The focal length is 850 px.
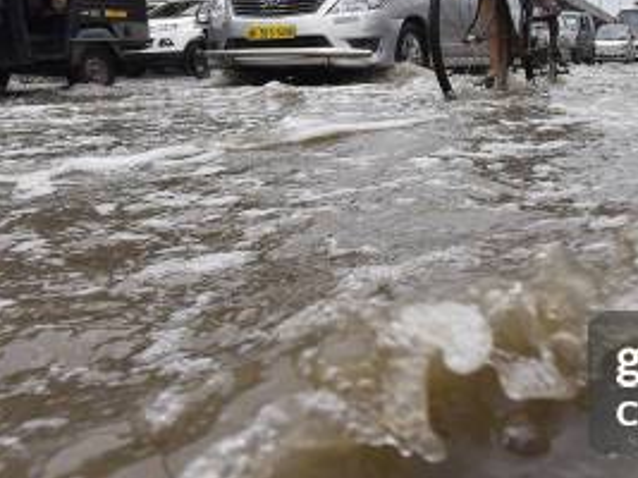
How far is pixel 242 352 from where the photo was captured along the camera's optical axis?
1189 millimetres

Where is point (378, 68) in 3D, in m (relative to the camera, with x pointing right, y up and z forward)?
(0.54, 1.51, 7.50)

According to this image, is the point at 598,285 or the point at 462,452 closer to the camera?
the point at 462,452

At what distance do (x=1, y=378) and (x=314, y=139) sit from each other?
7.92ft

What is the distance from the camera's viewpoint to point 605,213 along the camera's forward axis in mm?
1758

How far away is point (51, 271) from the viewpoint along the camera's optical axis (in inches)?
67.5

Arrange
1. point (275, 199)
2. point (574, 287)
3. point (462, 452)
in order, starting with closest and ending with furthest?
point (462, 452), point (574, 287), point (275, 199)

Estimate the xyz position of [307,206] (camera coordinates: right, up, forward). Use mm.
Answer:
(-24, 81, 2144)

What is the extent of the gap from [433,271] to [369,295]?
15cm

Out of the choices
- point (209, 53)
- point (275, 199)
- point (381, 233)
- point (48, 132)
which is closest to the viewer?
point (381, 233)

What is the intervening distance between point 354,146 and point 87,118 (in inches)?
101

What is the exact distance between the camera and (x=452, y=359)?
3.57 feet

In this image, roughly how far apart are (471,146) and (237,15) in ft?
18.0

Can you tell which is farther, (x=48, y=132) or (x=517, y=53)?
(x=517, y=53)

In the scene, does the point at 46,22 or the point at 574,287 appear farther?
the point at 46,22

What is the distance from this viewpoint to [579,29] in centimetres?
1958

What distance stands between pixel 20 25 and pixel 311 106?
3732 mm

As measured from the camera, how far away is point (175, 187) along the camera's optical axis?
102 inches

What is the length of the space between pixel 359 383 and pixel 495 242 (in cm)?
64

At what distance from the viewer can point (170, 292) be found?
151 centimetres

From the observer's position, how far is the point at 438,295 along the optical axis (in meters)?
1.26

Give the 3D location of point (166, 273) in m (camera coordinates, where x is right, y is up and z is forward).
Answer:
(-0.27, -0.06, 1.64)

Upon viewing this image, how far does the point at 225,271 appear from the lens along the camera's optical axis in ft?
5.31
